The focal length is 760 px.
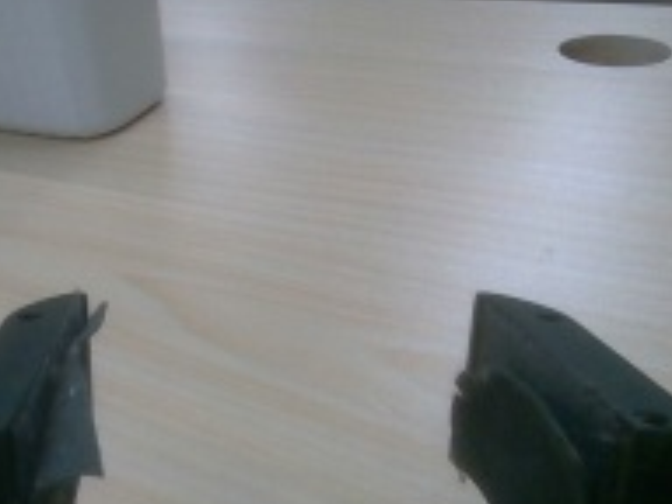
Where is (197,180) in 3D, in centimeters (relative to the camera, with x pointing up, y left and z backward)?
(2.7, 5.3, -28.9)

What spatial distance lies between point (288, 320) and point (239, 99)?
17.3 cm

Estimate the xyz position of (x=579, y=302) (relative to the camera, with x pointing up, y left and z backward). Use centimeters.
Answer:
(-1.4, -6.6, -22.3)

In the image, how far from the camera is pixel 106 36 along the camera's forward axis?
0.304m

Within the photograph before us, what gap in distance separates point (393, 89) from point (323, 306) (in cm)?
17.2

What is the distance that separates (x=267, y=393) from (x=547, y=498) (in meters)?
0.112

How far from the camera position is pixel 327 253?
0.246m

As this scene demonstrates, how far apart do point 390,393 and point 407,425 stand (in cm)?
1.1

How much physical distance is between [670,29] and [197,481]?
365mm

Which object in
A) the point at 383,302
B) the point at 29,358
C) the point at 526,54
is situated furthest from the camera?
the point at 526,54

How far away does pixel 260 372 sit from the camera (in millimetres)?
197

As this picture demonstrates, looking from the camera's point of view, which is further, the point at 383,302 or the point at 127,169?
the point at 127,169

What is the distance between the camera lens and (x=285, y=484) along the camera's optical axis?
0.544 ft

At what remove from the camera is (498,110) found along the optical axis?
34.0 cm

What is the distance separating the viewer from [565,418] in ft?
0.276

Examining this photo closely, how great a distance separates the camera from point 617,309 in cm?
22.1

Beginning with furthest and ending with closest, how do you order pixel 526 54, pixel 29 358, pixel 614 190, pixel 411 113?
pixel 526 54 > pixel 411 113 > pixel 614 190 > pixel 29 358

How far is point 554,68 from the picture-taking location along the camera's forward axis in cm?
38.2

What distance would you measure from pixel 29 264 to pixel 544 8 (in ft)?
1.120

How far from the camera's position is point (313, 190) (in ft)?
0.920

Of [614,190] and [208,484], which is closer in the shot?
[208,484]

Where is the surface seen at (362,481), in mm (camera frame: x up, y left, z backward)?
(-50, -5, -167)

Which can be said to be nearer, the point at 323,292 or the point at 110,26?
the point at 323,292
